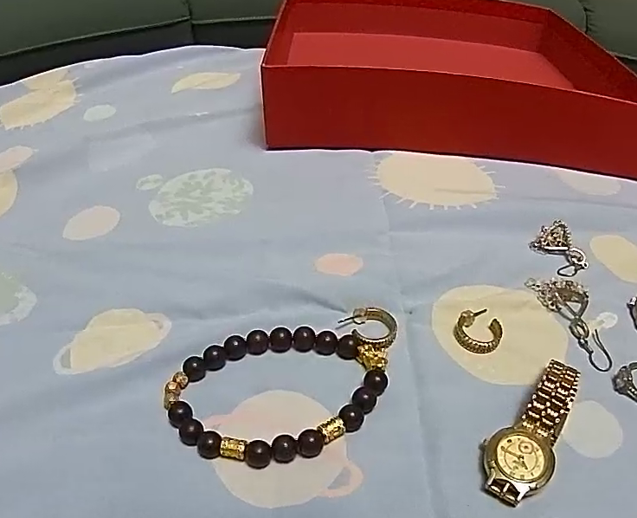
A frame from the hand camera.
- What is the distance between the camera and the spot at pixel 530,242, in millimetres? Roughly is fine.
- approximately 235 mm
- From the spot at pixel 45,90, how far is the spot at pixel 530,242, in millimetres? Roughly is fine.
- approximately 369 mm
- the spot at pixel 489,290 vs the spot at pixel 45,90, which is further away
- the spot at pixel 45,90
